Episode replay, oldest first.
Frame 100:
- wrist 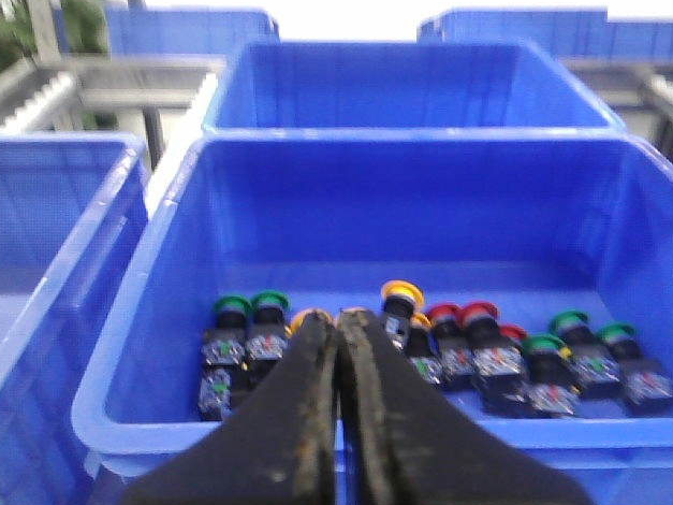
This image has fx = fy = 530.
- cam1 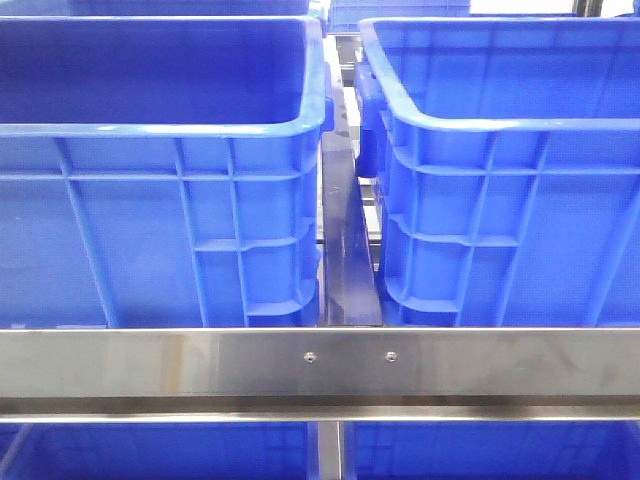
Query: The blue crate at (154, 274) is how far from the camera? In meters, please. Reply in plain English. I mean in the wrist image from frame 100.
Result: 0.343 m.
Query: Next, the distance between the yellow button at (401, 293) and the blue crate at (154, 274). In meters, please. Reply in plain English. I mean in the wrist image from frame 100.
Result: Approximately 0.217 m.
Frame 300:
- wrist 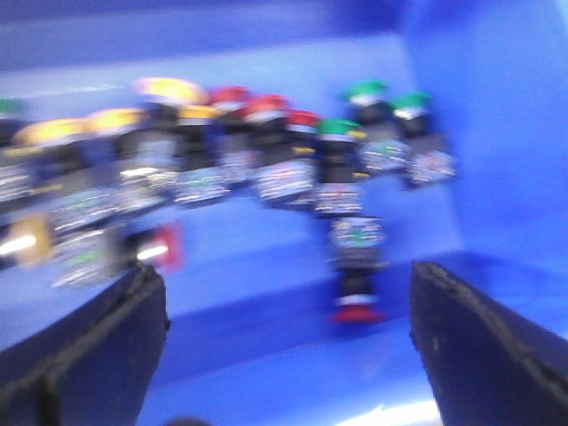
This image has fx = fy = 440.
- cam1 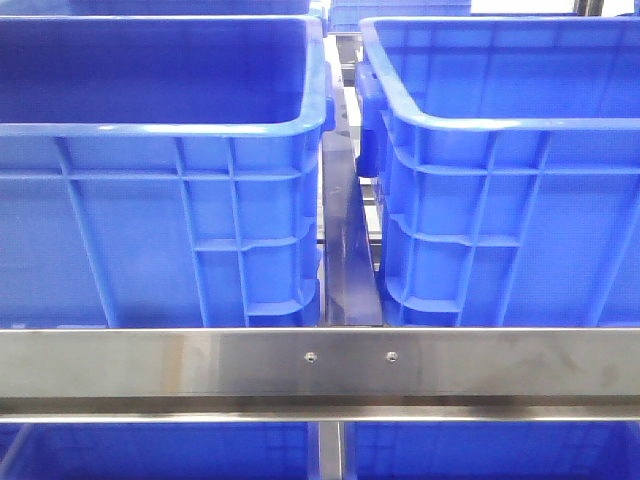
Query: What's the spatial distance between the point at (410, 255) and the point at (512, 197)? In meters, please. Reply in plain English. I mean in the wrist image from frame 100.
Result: 0.121 m or so.
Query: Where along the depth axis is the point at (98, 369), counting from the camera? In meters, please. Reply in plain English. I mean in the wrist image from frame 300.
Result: It's 0.078 m away.
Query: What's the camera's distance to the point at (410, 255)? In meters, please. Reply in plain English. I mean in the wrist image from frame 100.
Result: Maybe 0.575 m.
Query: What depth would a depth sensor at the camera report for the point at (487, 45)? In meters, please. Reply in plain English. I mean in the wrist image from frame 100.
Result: 0.734 m or so.
